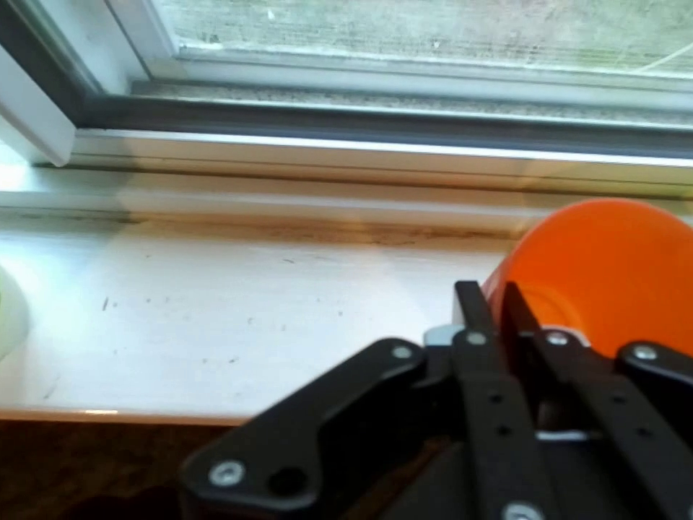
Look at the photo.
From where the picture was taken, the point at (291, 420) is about 4 inches away.
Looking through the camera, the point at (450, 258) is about 11 inches away.
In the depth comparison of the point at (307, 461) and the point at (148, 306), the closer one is the point at (307, 461).
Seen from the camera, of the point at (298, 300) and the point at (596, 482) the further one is the point at (298, 300).
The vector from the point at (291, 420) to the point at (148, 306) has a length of 7 inches.
